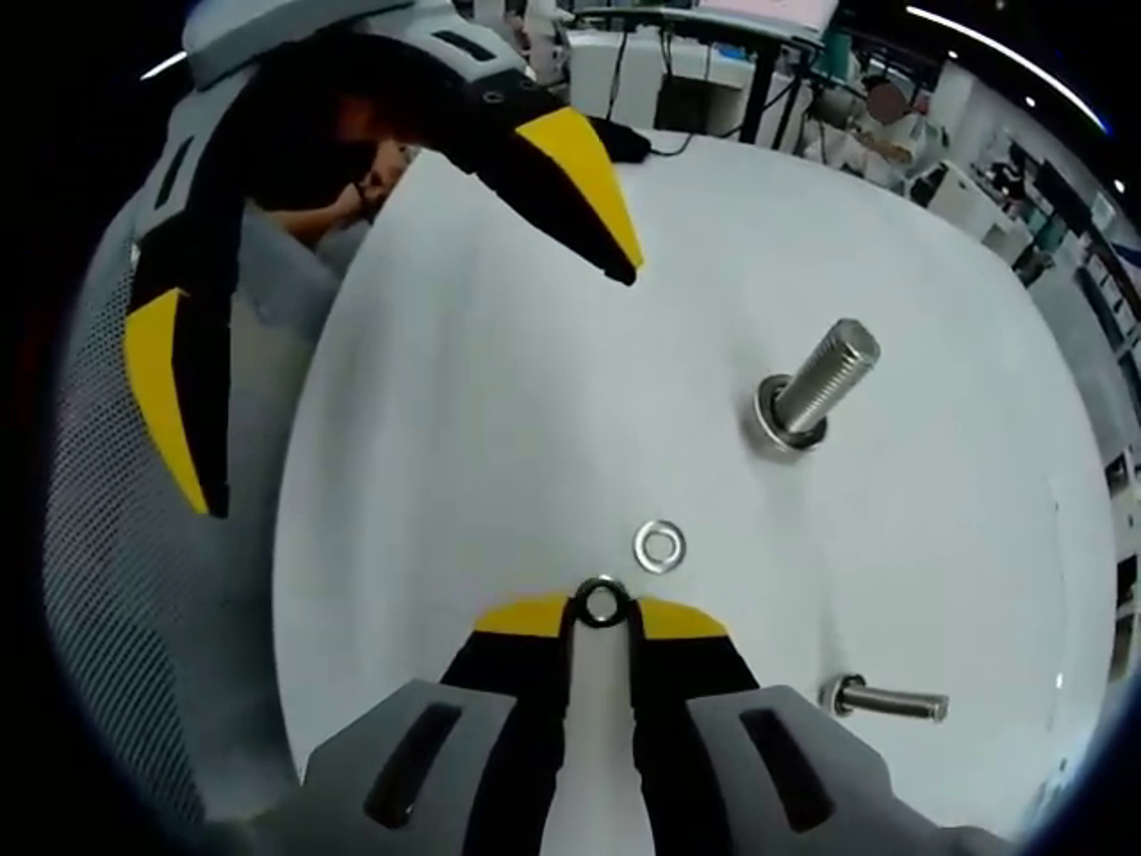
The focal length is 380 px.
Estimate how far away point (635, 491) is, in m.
0.141
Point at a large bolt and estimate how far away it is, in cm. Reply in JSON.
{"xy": [794, 405], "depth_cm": 12.4}
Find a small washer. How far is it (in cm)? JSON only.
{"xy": [660, 526], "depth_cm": 13.5}
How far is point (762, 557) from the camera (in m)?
0.130
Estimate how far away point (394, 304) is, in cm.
18.5
